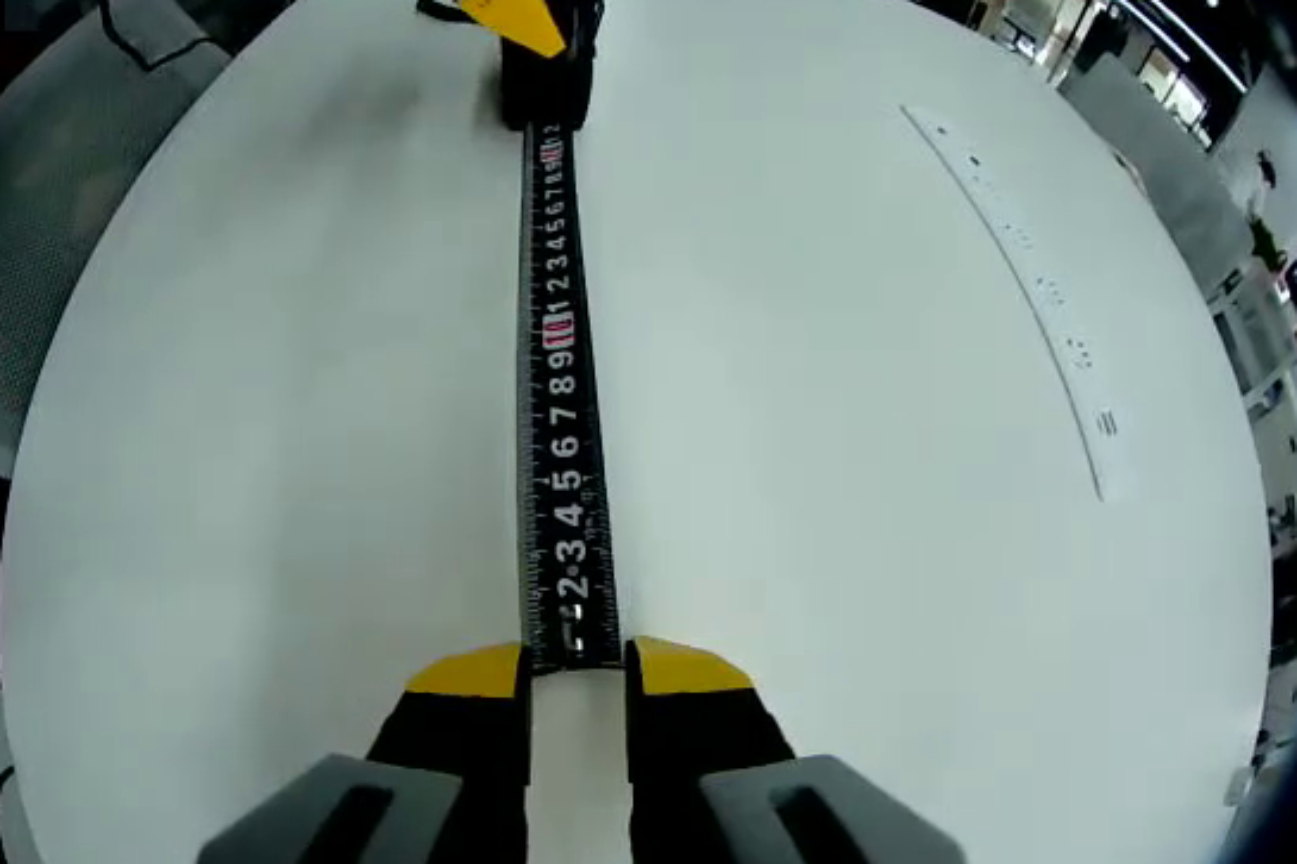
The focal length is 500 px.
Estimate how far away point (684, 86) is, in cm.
25.2
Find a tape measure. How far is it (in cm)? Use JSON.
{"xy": [562, 489], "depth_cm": 13.3}
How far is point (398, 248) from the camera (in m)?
0.191
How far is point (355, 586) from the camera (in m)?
0.136
